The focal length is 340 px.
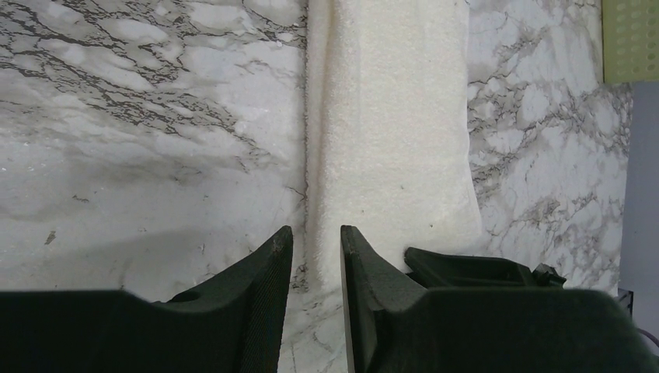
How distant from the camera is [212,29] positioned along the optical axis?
0.176 metres

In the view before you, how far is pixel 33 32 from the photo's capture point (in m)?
0.136

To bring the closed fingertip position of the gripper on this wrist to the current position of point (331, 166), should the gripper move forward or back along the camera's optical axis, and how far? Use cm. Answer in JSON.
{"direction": "forward", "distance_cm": 6.6}

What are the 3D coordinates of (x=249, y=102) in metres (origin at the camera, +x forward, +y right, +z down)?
(0.191, -0.047, -0.050)

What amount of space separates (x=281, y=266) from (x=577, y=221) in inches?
21.47

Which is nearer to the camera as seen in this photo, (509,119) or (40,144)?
(40,144)

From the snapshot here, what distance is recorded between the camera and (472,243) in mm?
320

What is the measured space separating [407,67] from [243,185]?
149mm

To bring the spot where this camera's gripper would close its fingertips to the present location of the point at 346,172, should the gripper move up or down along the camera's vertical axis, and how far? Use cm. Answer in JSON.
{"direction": "up", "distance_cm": 3.1}

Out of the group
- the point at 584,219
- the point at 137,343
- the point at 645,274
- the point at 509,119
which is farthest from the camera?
the point at 645,274

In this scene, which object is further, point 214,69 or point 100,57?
point 214,69

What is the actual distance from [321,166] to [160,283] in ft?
0.365

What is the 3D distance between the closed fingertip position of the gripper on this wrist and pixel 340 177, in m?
0.076

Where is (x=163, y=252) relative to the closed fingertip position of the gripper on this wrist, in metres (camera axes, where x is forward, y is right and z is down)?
(0.022, -0.079, 0.013)

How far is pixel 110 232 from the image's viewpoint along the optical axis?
0.515 feet

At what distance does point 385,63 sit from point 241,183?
131 mm

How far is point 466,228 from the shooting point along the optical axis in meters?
0.307

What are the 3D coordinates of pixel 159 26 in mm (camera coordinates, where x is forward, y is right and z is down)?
(162, -84, -80)

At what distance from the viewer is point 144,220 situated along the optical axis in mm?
165

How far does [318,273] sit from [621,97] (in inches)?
25.45

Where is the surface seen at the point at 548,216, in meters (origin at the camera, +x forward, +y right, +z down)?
(0.436, 0.282, 0.033)

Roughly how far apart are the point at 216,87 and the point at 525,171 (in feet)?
1.167

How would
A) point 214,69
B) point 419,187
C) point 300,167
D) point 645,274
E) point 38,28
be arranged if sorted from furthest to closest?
point 645,274 > point 419,187 > point 300,167 > point 214,69 > point 38,28

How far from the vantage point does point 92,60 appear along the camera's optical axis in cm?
14.8

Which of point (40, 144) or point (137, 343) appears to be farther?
point (40, 144)

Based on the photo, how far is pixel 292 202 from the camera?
0.212 metres

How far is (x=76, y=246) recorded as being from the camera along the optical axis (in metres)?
0.150
